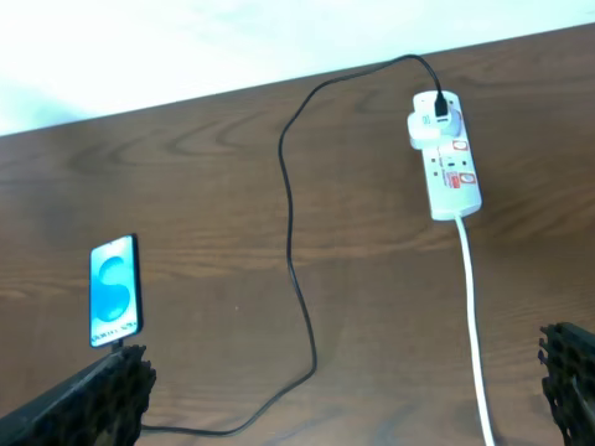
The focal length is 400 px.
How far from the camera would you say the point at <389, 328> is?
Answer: ~480 millimetres
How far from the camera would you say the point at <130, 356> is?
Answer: ~92 millimetres
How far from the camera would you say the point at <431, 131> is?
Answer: ~519 millimetres
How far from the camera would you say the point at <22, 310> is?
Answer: ~643 millimetres
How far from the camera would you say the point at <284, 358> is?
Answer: ~500 millimetres
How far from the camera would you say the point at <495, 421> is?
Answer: ~407 millimetres
